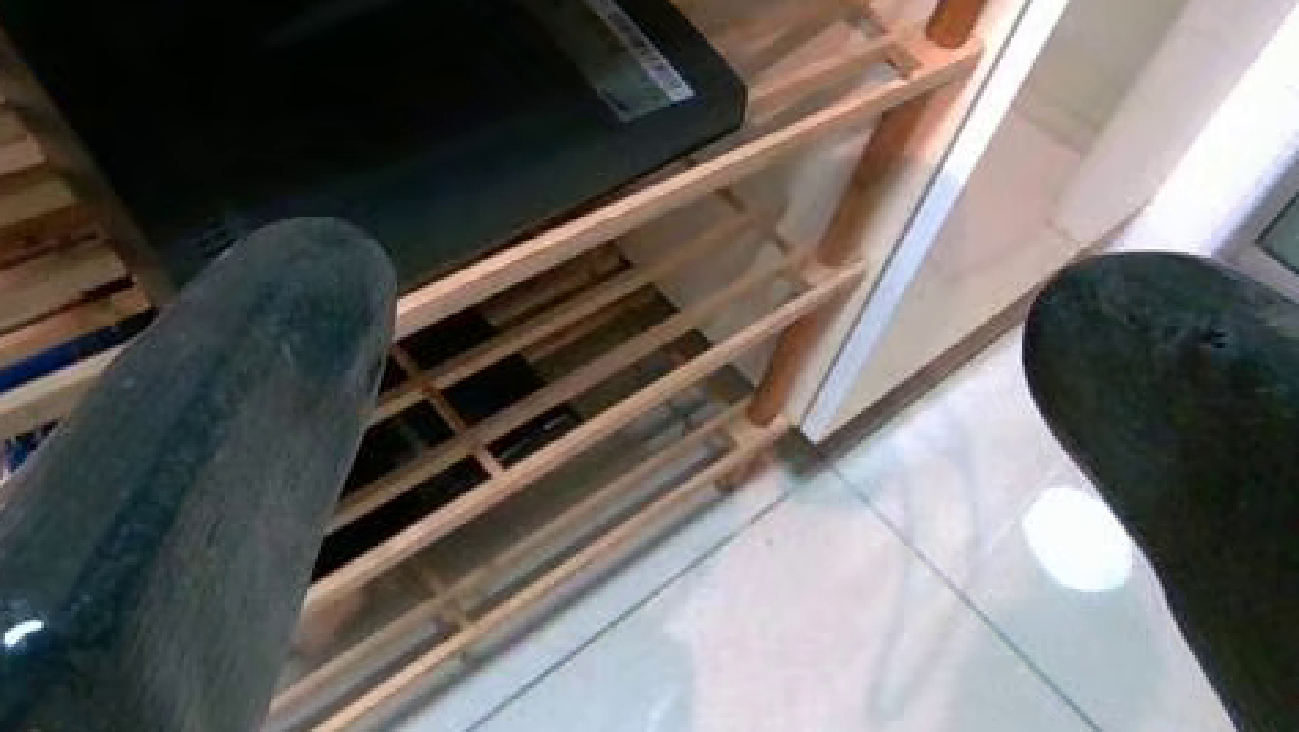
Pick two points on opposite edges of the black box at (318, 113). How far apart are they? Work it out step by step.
Physical size ≈ 25.5 cm
Edges: (90, 162), (698, 32)
Apparent size = √((698 − 90)² + (162 − 32)²) = 622 px
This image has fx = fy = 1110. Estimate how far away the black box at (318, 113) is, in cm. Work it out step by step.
Distance from the camera = focal length × physical size ÷ apparent size = 1110 × 25.5 ÷ 622 = 45.5 cm
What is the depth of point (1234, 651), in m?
0.079
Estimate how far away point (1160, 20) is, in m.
0.732
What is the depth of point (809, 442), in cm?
96.3
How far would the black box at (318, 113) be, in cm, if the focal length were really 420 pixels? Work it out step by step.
Distance from the camera = focal length × physical size ÷ apparent size = 420 × 25.5 ÷ 622 = 17.2 cm
